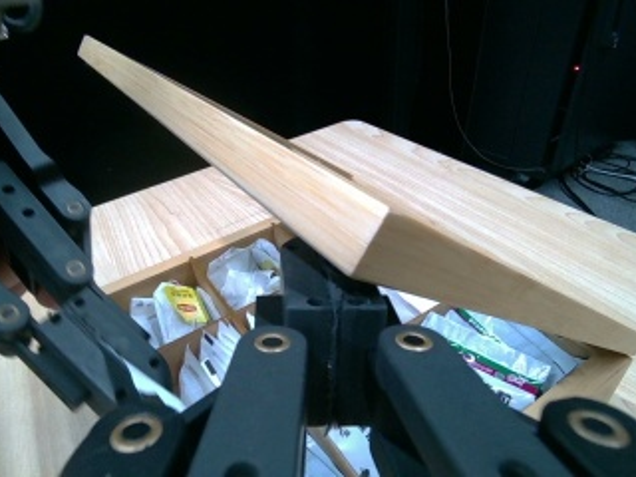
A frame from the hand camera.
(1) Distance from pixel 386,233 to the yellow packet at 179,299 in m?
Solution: The actual distance between the yellow packet at 179,299 and pixel 386,233 is close to 0.244 m.
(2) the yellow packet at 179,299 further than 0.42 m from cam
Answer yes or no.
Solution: no
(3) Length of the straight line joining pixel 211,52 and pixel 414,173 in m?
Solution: The distance of pixel 211,52 from pixel 414,173 is about 0.676 m.
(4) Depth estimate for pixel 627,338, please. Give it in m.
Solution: Relative to the camera, pixel 627,338 sits at a depth of 0.212 m.
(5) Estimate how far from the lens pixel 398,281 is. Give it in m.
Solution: Pixel 398,281 has a depth from the camera of 0.078 m.
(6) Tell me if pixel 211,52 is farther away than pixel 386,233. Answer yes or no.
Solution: yes
